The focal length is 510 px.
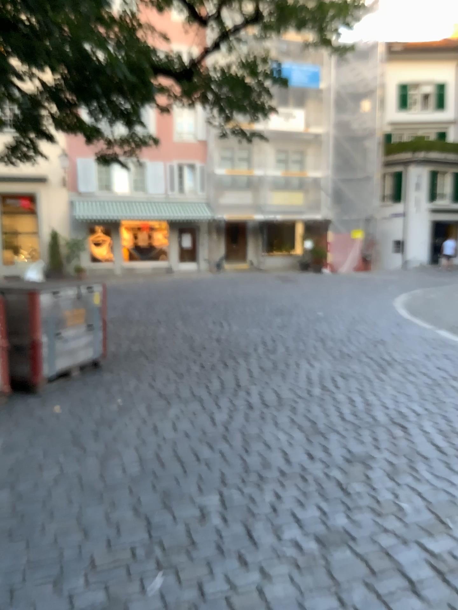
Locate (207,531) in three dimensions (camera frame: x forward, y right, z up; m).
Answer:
(2.50, -0.10, -1.14)

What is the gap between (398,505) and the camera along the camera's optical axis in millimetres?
2730

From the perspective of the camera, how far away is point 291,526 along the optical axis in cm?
253

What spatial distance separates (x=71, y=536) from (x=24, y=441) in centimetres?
140

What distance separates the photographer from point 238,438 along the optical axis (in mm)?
3750

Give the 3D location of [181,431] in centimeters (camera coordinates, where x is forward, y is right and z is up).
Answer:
(390, -36, -101)

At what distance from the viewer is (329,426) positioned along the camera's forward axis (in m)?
3.96

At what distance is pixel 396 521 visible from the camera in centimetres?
257

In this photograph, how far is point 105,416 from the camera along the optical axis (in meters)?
4.20

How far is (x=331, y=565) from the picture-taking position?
2223mm

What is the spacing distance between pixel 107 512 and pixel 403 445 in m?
2.05

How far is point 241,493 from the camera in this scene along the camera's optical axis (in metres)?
2.89

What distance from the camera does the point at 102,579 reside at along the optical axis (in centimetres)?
215

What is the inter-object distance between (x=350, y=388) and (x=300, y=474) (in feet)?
6.57

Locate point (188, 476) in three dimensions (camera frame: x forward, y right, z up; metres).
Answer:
(3.12, -0.24, -1.09)
